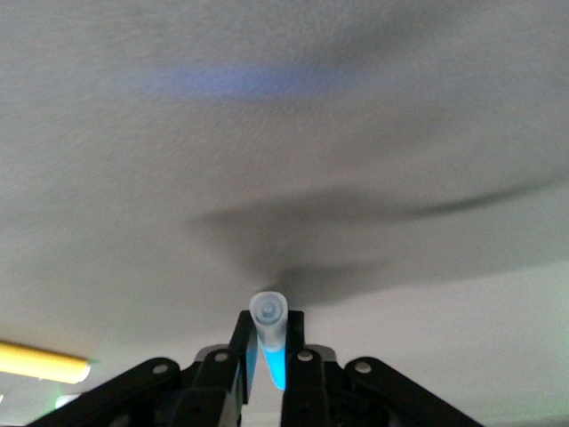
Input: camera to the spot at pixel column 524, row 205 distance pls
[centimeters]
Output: 11.0 centimeters
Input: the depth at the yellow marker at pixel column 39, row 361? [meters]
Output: 0.239 meters
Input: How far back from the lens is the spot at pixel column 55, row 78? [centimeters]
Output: 7.6 centimeters
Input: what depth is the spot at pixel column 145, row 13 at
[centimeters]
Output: 6.5 centimeters
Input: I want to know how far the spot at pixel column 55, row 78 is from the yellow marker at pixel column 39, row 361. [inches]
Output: 9.6 inches
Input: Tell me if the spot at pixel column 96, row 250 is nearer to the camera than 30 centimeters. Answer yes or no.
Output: yes
